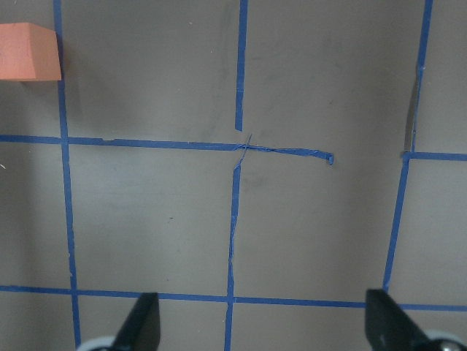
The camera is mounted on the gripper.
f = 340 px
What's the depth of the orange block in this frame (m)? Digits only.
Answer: 0.394
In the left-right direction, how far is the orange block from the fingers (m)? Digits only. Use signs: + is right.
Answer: -0.256
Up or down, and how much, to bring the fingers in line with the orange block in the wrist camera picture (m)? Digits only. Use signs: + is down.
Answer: -0.187
